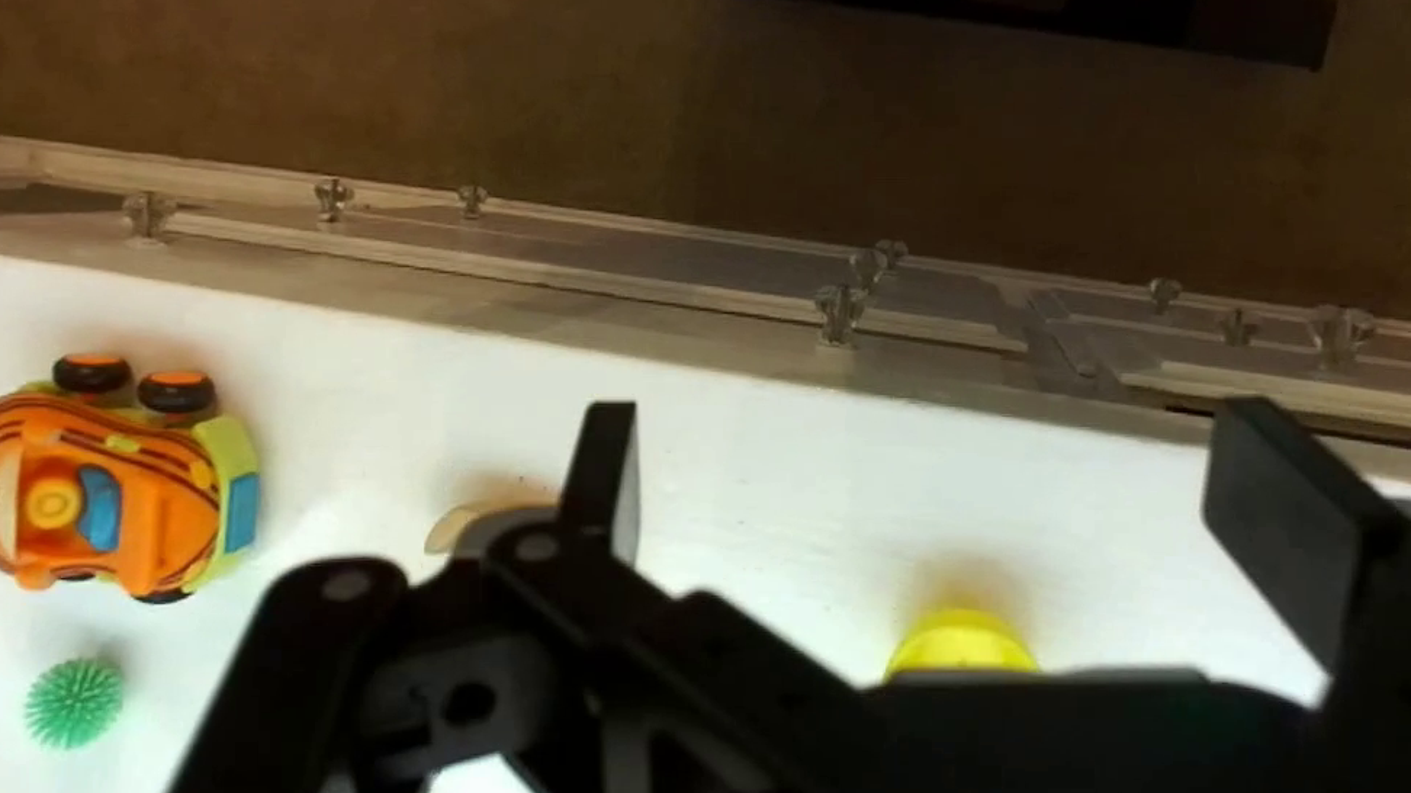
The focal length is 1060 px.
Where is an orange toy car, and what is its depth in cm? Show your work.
Pixel: (105, 493)
Edges: (101, 576), (125, 362)
Apparent size = √((125 - 101)² + (576 - 362)²) = 215 px
Real size ≈ 9.1 cm
Depth = focal length · real size / apparent size = 1060 · 9.1 / 215 = 44.9 cm
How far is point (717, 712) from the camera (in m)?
0.08
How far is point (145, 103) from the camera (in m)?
1.37
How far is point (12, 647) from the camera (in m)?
0.50
